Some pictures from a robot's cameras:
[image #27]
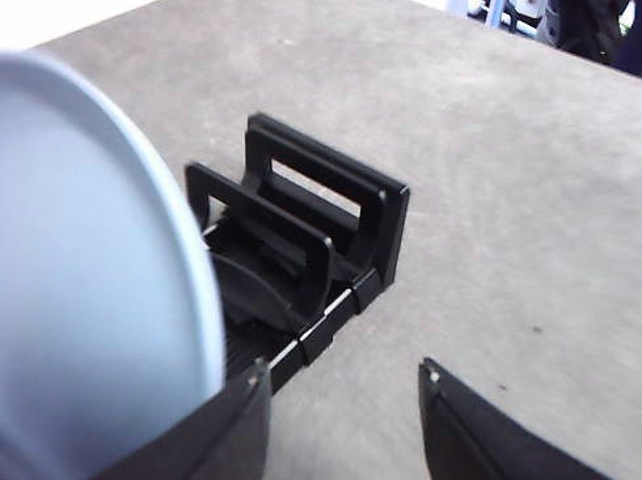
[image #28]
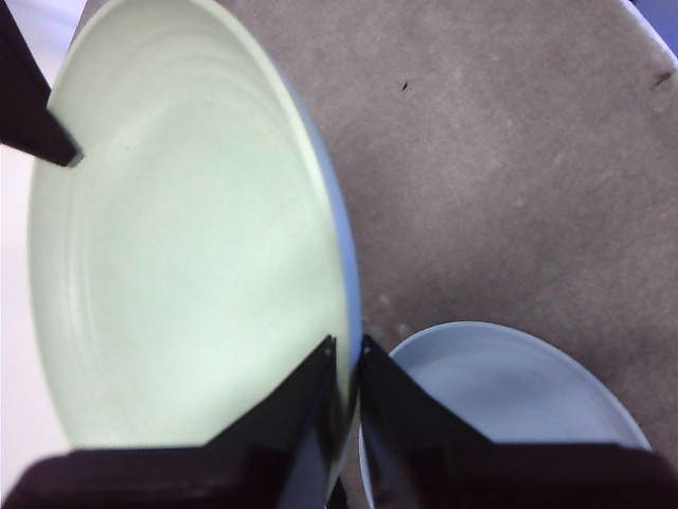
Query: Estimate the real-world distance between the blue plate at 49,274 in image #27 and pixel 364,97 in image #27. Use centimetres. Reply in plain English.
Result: My estimate is 37.4 cm.
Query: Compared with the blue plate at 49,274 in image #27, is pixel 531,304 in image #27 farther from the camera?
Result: yes
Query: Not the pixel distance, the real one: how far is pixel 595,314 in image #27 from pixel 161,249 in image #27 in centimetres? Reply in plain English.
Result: About 28.2 cm, straight-line.
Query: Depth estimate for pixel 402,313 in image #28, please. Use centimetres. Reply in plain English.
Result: Pixel 402,313 in image #28 sits about 35.8 cm away.
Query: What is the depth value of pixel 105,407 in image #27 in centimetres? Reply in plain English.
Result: About 22.3 cm from the camera.
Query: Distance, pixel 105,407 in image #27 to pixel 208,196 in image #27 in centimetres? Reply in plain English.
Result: Straight line: 16.0 cm.
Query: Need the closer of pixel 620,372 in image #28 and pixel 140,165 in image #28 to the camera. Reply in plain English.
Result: Should be pixel 140,165 in image #28.
